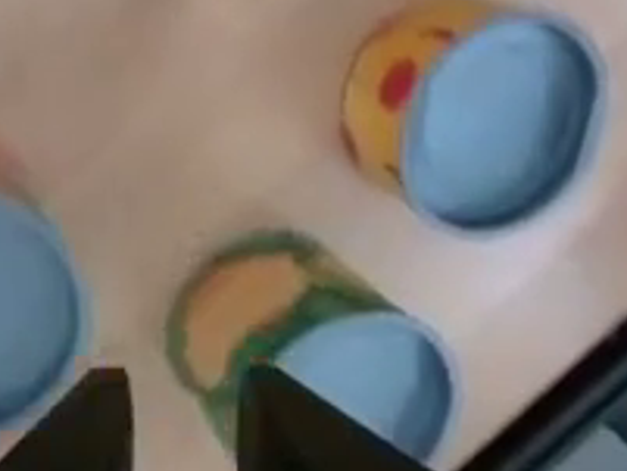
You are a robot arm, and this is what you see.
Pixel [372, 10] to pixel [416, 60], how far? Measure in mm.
26mm

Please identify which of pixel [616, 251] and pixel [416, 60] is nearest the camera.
Pixel [416, 60]

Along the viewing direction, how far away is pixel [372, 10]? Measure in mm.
292mm

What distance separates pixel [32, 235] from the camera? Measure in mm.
207mm

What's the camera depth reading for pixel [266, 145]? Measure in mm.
294mm

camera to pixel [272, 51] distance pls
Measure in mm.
282mm

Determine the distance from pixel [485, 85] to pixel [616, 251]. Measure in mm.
125mm

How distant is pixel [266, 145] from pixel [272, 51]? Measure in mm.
27mm

